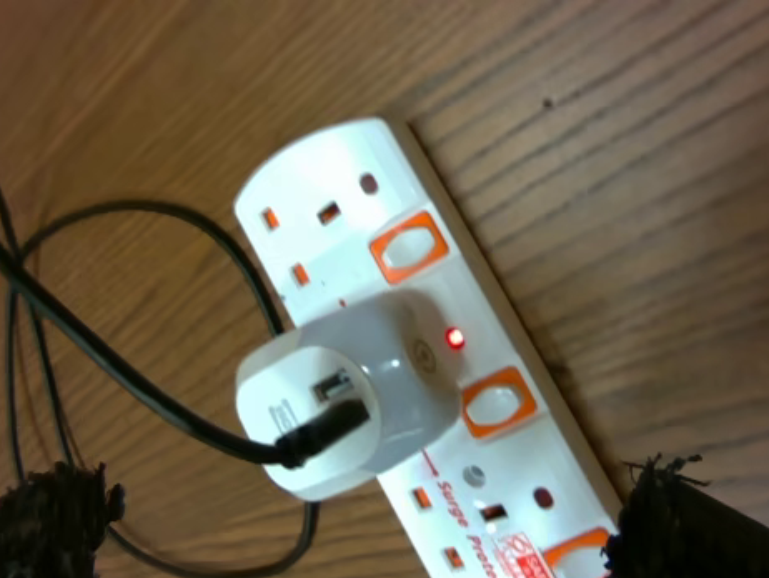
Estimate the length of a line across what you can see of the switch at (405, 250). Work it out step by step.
Real size ≈ 1.6 cm
Endpoints: (390, 266), (426, 230)
Size in the image = √((426 - 390)² + (266 - 230)²) = 51 px
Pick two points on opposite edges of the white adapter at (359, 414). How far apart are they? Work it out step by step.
Real size ≈ 4.6 cm
Endpoints: (318, 319), (384, 470)
Size in the image = √((384 - 318)² + (470 - 319)²) = 165 px
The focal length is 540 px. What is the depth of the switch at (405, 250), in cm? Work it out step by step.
Distance from the camera = focal length × real size / size in the image = 540 × 1.6 / 51 = 16.9 cm
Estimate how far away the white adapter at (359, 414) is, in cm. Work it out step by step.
Distance from the camera = focal length × real size / size in the image = 540 × 4.6 / 165 = 15.1 cm
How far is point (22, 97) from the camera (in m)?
0.285
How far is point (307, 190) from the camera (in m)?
0.179
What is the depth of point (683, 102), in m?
0.146
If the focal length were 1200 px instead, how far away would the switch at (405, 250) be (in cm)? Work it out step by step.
Distance from the camera = focal length × real size / size in the image = 1200 × 1.6 / 51 = 37.6 cm
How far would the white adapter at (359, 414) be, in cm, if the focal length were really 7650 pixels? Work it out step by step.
Distance from the camera = focal length × real size / size in the image = 7650 × 4.6 / 165 = 213.3 cm
